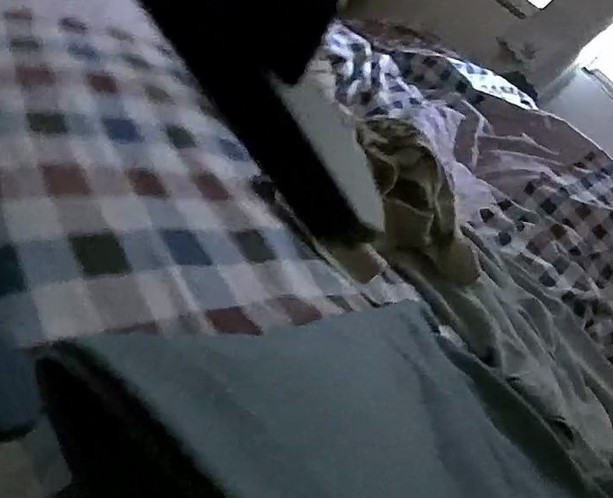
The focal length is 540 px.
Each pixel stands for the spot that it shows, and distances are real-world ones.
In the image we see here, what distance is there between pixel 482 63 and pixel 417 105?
26.62 inches

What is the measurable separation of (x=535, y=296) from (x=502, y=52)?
877 mm

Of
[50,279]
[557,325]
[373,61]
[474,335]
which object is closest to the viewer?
[50,279]

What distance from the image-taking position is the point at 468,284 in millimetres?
533

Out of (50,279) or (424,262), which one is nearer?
(50,279)

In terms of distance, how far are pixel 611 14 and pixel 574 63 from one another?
0.189 meters

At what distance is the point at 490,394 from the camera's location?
0.327m

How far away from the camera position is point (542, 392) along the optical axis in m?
0.449

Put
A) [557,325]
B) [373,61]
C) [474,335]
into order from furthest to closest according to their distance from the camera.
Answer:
[373,61]
[557,325]
[474,335]

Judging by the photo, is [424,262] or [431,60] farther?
[431,60]

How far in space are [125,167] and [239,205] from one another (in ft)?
0.245

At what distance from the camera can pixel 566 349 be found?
629 mm

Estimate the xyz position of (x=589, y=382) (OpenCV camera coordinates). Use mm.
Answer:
(382, 169, 635)

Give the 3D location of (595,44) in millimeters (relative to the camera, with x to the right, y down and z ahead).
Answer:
(755, -622, 1274)

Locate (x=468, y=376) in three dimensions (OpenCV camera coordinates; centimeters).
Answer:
(10.5, 8.2, 33.2)

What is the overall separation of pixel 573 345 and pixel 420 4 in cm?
130.1

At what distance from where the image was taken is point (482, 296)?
56.7 centimetres

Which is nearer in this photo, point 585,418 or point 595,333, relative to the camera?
point 585,418

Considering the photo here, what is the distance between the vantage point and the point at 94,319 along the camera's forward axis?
19.3 cm

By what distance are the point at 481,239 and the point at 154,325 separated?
21.99 inches

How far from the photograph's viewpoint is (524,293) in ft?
2.233

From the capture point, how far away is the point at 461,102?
99.6cm

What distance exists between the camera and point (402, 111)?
863mm
